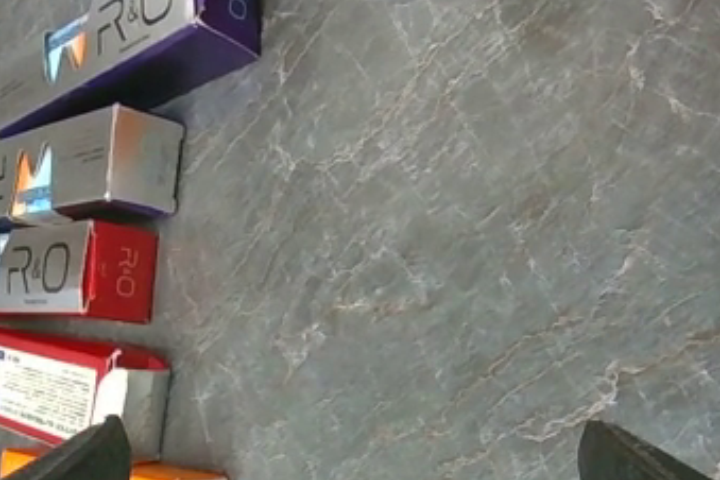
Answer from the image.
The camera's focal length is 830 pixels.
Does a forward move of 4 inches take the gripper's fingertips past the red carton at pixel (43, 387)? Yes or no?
No.
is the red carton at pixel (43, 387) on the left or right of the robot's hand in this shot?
Left.
